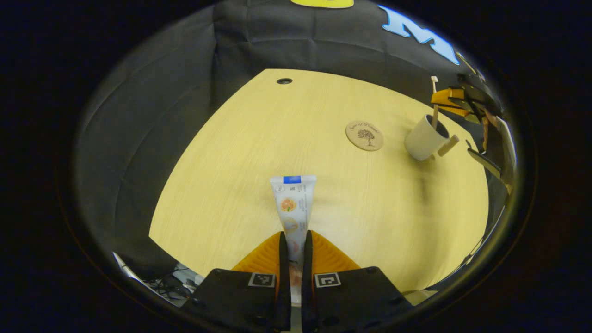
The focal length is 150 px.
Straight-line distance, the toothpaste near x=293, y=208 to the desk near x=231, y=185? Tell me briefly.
The distance is about 20.6 cm.
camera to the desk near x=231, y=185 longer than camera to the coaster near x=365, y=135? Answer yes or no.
No.
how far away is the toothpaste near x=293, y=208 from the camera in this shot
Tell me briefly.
Roughly 11.3 cm from the viewpoint.
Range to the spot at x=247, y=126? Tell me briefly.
That's 34.8 cm.
